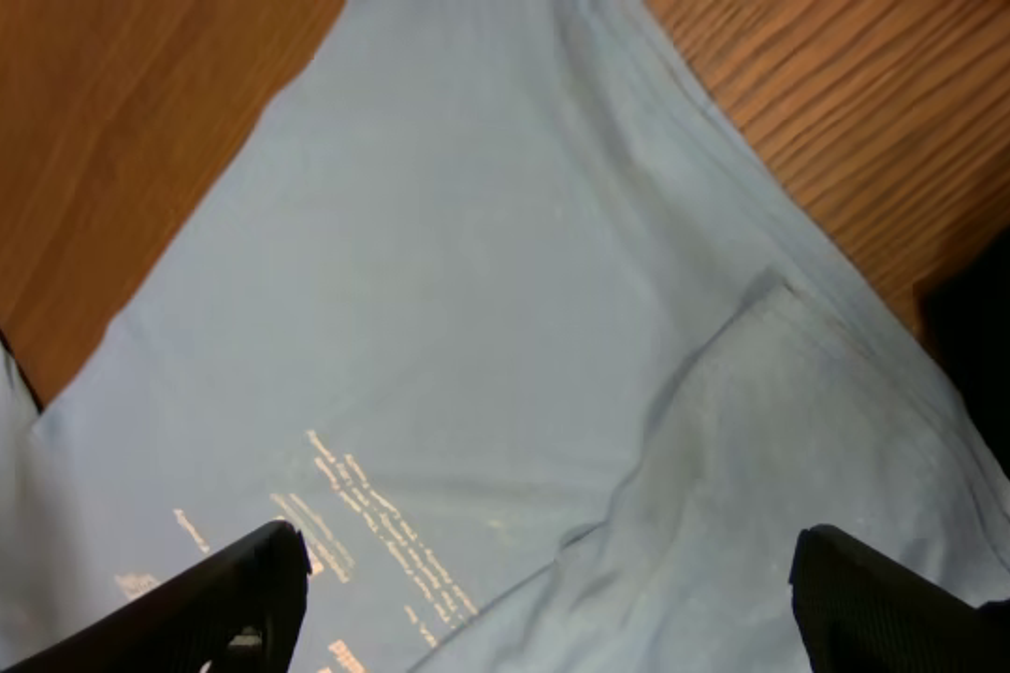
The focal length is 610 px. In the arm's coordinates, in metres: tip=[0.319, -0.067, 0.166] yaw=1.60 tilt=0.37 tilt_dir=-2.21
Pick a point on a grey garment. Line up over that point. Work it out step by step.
Grey garment: pixel (485, 232)
Going straight down, the gripper lands at: (671, 338)
Error right in the picture ≈ -0.086 m
Error up in the picture ≈ 0.044 m
Picture right, in the arm's axes = (cos(yaw), sin(yaw)) = (cos(1.60), sin(1.60)) = (-0.029, 1.000)
Picture up, in the arm's axes = (-sin(yaw), cos(yaw)) = (-1.000, -0.029)
Move = error right * picture right + error up * picture up = -0.086 * (-0.029, 1.000) + 0.044 * (-1.000, -0.029) = (-0.042, -0.087) m
Goal = tip + move = (0.319, -0.067) + (-0.042, -0.087) = (0.277, -0.154) m
Distance to move = sqrt((-0.042)^2 + (-0.087)^2) = 0.097 m
Lined up to begin with (within 0.02 m)? 0.097 >= 0.02, so no
